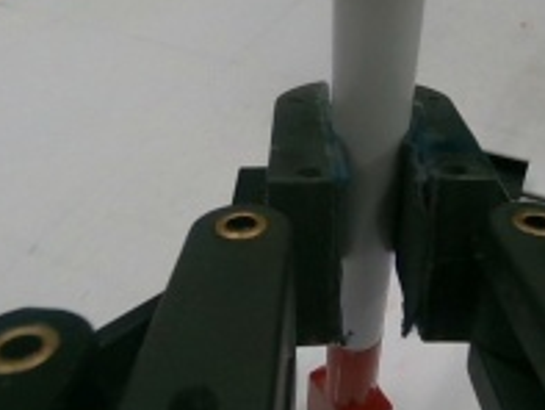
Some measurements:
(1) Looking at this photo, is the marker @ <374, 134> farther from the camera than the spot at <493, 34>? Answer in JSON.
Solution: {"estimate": false}
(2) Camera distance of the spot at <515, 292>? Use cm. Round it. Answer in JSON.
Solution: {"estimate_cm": 7}
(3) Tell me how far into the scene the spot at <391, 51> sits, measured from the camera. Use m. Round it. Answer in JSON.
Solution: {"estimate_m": 0.08}
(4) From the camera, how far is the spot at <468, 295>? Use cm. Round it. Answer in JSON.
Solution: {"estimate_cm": 8}
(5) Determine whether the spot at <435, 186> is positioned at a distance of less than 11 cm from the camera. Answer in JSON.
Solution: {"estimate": true}
